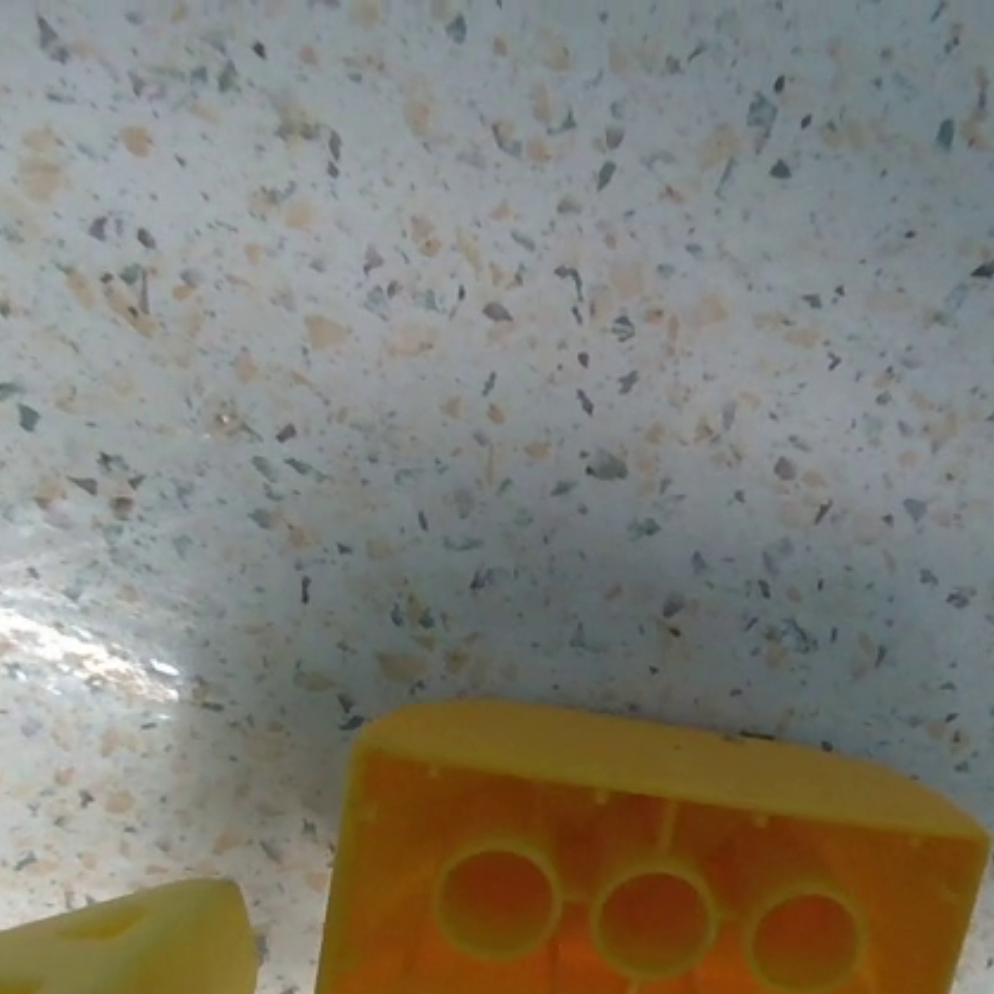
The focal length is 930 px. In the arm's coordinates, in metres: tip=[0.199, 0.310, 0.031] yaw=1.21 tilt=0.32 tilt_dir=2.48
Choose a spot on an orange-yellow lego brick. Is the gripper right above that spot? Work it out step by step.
Orange-yellow lego brick: pixel (652, 916)
Going straight down, the gripper lands at: (643, 918)
Offset right in the picture: about 0.001 m
Offset up in the picture: about -0.001 m
Picture right, in the arm's axes = (cos(yaw), sin(yaw)) = (cos(1.21), sin(1.21)) = (0.353, 0.936)
Picture up, in the arm's axes = (-sin(yaw), cos(yaw)) = (-0.936, 0.353)
Move = offset right * picture right + offset up * picture up = 0.001 * (0.353, 0.936) + (-0.001) * (-0.936, 0.353) = (0.001, 0.001) m
Target = tip + move = (0.199, 0.310) + (0.001, 0.001) = (0.200, 0.311) m
Length of the move = sqrt(0.001^2 + 0.001^2) = 0.001 m
Lined up (within 0.02 m)? 0.001 < 0.02, so yes
